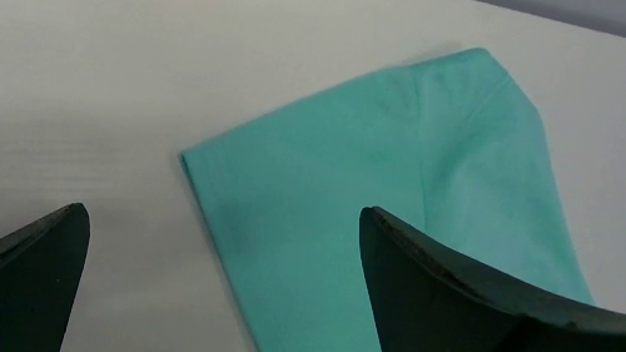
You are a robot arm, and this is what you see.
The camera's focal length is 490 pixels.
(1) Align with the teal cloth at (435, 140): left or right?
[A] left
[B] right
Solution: [B]
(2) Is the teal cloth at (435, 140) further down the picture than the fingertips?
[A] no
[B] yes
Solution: [A]
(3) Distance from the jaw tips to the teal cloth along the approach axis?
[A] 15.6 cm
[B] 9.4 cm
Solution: [B]
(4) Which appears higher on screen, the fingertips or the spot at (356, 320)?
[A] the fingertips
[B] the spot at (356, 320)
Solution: [A]
